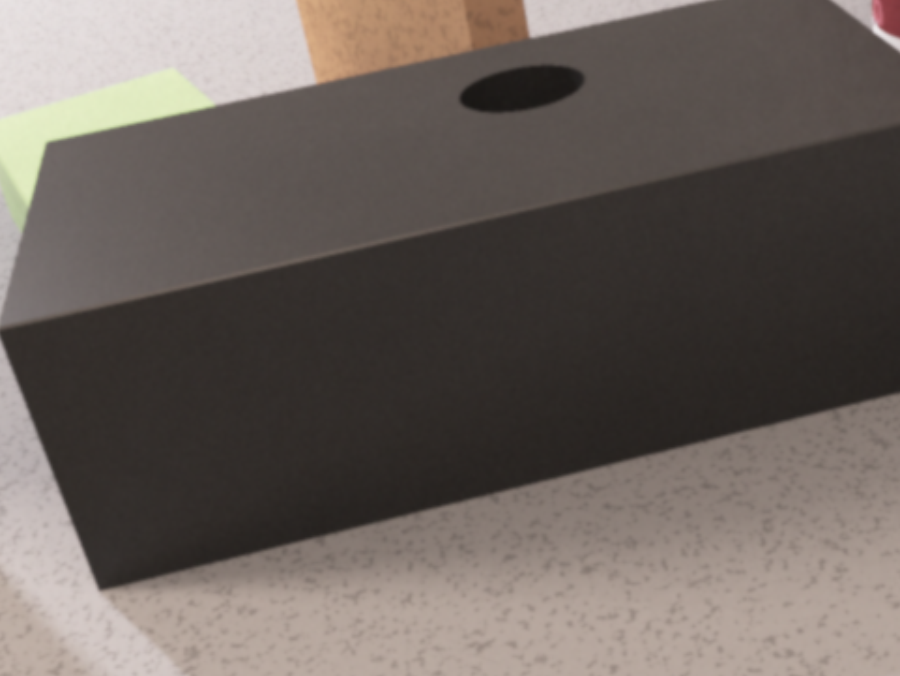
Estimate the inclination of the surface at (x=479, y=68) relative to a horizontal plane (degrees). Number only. 1
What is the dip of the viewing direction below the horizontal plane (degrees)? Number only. 28
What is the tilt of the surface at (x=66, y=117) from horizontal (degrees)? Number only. 0
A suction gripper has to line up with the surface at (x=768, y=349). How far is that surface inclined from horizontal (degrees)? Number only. 90
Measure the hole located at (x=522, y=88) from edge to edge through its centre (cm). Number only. 3
